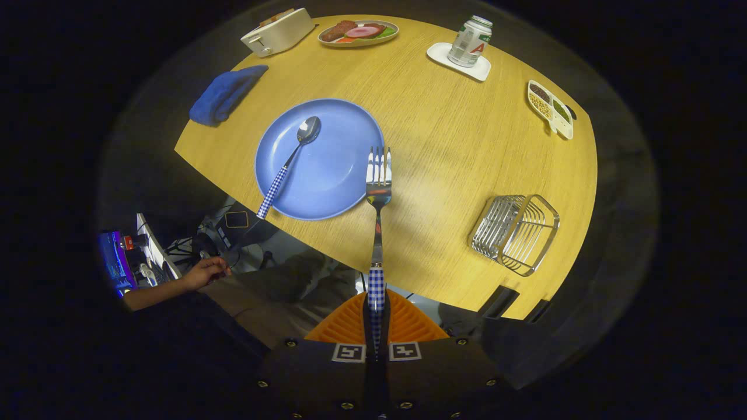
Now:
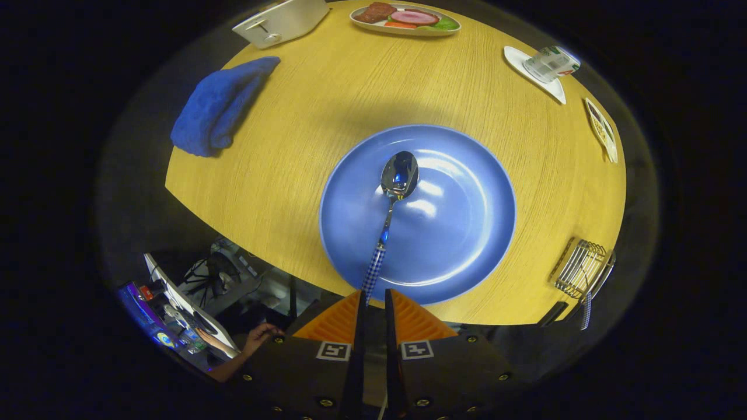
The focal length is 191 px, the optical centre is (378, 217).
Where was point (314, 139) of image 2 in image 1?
[271, 115]
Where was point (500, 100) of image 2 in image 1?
[402, 81]
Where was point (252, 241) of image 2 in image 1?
[221, 179]
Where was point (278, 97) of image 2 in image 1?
[260, 92]
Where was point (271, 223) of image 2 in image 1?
[234, 165]
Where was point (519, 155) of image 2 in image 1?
[407, 115]
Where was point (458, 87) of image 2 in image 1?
[367, 77]
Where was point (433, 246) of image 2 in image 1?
[321, 176]
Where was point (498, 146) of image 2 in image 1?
[387, 111]
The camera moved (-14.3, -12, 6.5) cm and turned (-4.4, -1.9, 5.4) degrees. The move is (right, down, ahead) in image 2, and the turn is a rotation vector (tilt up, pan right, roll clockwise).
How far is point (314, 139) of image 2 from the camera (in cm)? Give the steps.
Same point in image 1: (271, 115)
Lens distortion: too large to triangulate
Estimated depth ≈ 19.8 cm
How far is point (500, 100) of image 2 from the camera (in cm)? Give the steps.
Same point in image 1: (402, 81)
Lens distortion: too large to triangulate
Estimated depth ≈ 17.0 cm
